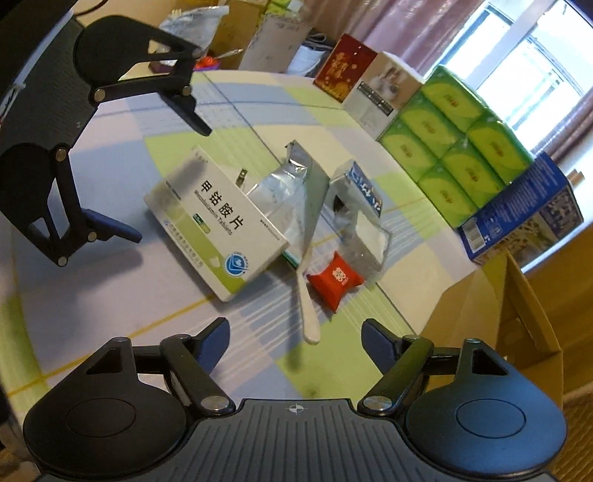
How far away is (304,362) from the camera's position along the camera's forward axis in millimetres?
226

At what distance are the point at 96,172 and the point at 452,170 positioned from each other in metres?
0.589

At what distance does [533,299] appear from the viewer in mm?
282

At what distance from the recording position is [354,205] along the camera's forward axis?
33.7cm

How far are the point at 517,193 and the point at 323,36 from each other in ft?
4.417

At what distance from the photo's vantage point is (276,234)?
20.3cm

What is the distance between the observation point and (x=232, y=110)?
1.266ft

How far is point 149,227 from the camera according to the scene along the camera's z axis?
22.0 cm

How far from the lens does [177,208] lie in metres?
0.209

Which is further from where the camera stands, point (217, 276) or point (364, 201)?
point (364, 201)

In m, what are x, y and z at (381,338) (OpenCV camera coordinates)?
(0.037, 0.034, 0.111)

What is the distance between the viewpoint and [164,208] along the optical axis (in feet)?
0.689

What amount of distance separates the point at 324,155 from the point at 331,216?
0.136 m

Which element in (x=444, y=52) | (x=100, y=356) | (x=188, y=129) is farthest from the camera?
(x=444, y=52)

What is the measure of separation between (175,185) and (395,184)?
417 mm

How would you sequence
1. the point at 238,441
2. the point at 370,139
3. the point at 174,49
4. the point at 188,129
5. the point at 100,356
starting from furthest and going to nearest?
the point at 370,139 → the point at 188,129 → the point at 174,49 → the point at 100,356 → the point at 238,441

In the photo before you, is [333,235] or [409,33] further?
[409,33]

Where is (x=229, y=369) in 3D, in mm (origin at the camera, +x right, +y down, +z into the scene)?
(-49, 84, 192)

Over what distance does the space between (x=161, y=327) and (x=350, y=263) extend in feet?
0.680

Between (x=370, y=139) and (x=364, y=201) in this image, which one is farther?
(x=370, y=139)

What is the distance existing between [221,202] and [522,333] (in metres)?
0.442

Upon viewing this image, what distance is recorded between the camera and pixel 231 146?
336 mm

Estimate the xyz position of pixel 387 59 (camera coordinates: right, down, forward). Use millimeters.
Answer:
(200, -431, 468)
